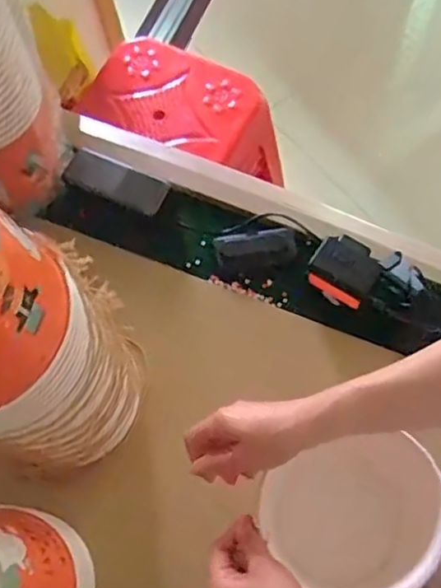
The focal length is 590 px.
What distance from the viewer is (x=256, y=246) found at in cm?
72.3

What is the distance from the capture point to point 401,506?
0.583 metres

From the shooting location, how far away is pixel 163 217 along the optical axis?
2.486 feet

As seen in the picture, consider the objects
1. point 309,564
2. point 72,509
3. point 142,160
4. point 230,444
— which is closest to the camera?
point 230,444

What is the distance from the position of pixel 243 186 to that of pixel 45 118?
9.52 inches

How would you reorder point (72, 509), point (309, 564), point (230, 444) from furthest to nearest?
point (72, 509) > point (309, 564) > point (230, 444)

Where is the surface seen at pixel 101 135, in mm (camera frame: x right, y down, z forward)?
(-158, -211, 852)

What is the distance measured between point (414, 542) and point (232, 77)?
81.9 cm

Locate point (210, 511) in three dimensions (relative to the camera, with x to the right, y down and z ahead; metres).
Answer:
(-0.011, 0.256, 0.672)

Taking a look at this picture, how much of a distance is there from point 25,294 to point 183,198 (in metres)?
0.388

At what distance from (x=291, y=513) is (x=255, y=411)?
186mm

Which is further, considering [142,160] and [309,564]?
[142,160]

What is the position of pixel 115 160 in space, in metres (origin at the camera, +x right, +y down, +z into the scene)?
(-0.128, -0.164, 0.781)

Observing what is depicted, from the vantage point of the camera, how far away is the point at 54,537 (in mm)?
563

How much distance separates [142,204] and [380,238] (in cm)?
29.7

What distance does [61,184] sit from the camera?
2.513 feet

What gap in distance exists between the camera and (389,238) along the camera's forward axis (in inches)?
28.80

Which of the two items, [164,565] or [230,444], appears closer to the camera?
[230,444]

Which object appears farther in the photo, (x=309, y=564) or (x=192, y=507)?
(x=192, y=507)

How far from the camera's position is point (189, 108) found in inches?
41.77

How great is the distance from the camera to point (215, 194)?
0.780m

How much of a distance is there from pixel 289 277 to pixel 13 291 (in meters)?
0.393

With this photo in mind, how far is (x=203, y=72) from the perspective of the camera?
1087 mm
